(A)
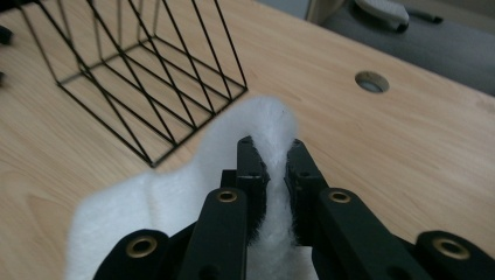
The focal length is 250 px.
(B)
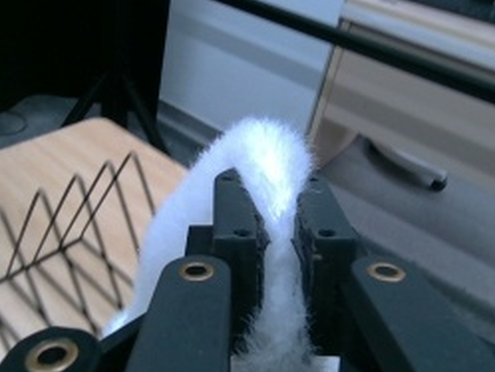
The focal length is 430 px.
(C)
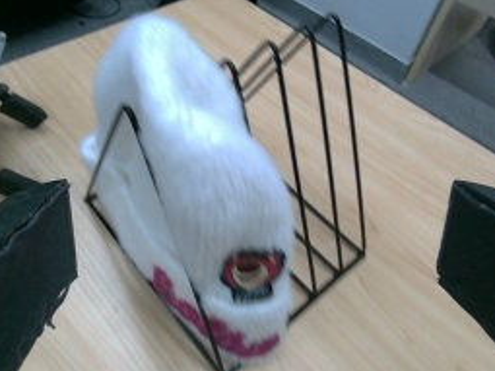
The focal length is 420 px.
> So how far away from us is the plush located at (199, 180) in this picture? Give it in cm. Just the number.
17.7
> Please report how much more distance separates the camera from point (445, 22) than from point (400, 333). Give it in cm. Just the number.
105.0
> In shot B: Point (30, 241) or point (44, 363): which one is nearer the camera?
point (44, 363)
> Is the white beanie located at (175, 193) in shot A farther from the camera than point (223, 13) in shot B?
No.
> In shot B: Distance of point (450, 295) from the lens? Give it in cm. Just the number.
140.8
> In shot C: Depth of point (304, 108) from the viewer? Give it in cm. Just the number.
48.1
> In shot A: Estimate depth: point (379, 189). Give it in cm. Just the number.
26.1
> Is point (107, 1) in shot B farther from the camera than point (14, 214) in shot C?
Yes.
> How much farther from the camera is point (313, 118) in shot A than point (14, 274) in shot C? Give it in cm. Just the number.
25.1
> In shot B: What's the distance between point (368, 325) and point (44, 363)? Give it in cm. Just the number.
4.5
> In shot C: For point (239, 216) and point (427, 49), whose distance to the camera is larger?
point (427, 49)
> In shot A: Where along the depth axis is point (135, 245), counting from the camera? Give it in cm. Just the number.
5.6
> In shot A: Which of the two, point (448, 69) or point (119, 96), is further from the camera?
point (448, 69)
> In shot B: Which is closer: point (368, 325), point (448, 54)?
point (368, 325)
